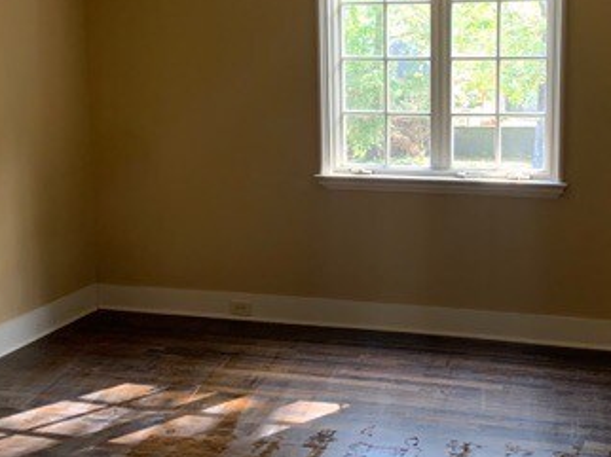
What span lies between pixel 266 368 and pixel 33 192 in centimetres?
164

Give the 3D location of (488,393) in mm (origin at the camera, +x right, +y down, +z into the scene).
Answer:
(831, 746, 3957)

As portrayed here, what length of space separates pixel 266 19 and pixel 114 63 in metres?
0.98

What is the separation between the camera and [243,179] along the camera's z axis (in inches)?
196

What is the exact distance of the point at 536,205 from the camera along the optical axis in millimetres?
4430

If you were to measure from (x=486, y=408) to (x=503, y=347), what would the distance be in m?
0.76

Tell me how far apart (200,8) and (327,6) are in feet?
2.40

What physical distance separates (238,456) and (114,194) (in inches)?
89.5

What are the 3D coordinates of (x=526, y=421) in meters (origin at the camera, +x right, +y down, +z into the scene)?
(0.93, 0.81, 3.66)

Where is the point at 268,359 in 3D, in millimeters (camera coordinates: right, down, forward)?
(-181, 655, 4492)

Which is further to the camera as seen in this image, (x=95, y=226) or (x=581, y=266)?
(x=95, y=226)

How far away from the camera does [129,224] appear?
5.28m

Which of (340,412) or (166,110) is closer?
(340,412)

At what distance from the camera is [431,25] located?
4494mm

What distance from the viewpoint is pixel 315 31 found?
464 cm

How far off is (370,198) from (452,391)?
122 cm

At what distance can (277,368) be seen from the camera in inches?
171

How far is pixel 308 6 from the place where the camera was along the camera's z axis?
15.2 feet

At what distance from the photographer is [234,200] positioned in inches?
198

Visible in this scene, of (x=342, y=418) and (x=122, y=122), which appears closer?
(x=342, y=418)

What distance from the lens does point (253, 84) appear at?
190 inches
